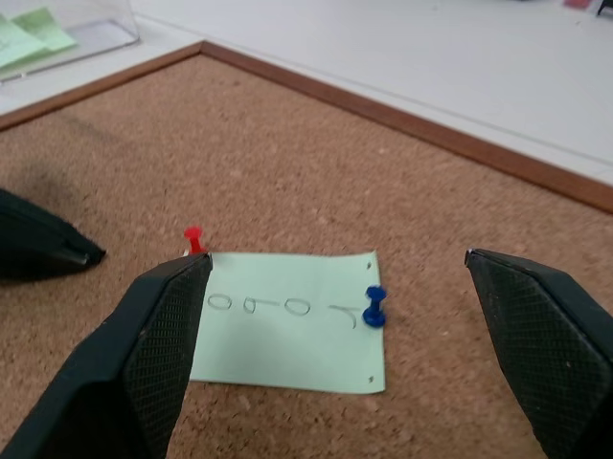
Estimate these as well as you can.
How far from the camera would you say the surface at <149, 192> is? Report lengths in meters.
0.179 meters

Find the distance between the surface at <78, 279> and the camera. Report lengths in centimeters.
14.4 centimeters

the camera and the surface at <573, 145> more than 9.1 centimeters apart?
yes

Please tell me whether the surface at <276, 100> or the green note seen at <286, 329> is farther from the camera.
the surface at <276, 100>

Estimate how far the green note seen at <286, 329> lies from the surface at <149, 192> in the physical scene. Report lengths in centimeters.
10.0 centimeters

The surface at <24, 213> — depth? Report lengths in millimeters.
138 millimeters

